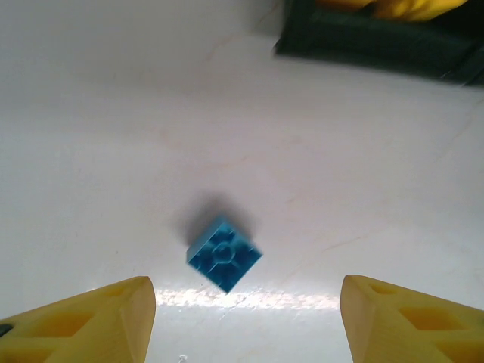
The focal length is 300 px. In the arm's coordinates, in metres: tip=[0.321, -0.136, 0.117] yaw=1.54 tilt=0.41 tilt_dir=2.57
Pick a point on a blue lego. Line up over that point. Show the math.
Blue lego: at (224, 254)
Spot straight below the gripper: (216, 227)
Offset right in the picture ~ 0.005 m
Offset up in the picture ~ -0.018 m
Picture right, in the arm's axes = (cos(yaw), sin(yaw)) = (cos(1.54), sin(1.54)) = (0.031, 1.000)
Picture up, in the arm's axes = (-sin(yaw), cos(yaw)) = (-1.000, 0.031)
Move = offset right * picture right + offset up * picture up = 0.005 * (0.031, 1.000) + (-0.018) * (-1.000, 0.031) = (0.018, 0.004) m
Target = tip + move = (0.321, -0.136) + (0.018, 0.004) = (0.339, -0.132) m
Length of the move = sqrt(0.018**2 + 0.004**2) = 0.018 m
Lined up to begin with (within 0.02 m)? 0.018 < 0.02, so yes
